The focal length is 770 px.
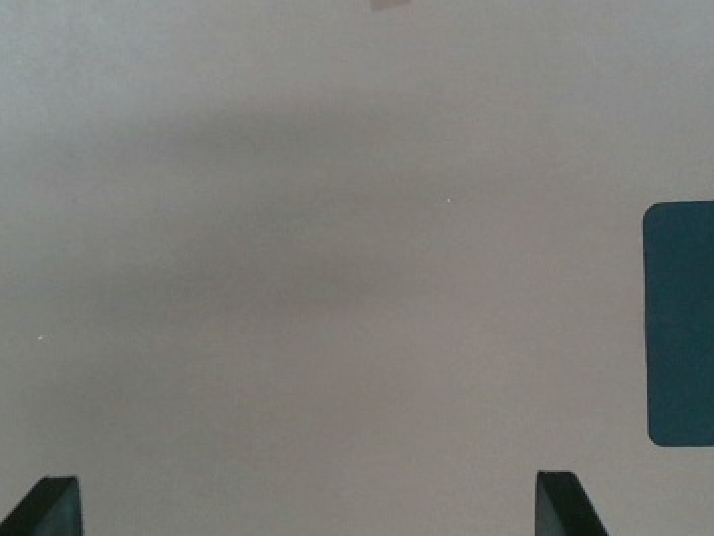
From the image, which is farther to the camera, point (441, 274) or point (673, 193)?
point (441, 274)

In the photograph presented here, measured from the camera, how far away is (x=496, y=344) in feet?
1.646

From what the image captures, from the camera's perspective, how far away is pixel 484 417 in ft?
1.708

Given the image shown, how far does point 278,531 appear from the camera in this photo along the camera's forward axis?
57.8 cm

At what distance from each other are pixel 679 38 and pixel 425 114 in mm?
150

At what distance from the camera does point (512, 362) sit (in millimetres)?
504

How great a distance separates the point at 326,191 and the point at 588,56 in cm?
17.7

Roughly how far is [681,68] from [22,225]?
0.434 metres

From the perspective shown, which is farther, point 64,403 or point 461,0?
point 64,403

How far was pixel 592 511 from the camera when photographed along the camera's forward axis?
136mm

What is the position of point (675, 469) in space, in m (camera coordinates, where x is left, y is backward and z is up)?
(-0.208, -0.512, -0.131)

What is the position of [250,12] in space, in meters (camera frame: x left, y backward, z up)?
(0.064, -0.453, 0.154)

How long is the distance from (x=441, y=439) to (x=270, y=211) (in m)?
0.192

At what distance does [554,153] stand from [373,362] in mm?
180

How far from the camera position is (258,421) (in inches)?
21.63

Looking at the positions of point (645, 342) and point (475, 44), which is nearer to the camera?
point (475, 44)

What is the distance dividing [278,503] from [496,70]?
34.0 centimetres

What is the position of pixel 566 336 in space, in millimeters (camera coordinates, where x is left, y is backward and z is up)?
(-133, -493, -43)

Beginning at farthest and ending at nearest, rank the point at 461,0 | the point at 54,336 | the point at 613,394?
the point at 54,336 → the point at 613,394 → the point at 461,0

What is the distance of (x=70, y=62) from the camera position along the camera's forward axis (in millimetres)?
482

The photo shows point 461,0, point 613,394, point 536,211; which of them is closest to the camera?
point 461,0

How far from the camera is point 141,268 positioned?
0.524 meters

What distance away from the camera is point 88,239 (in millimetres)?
523
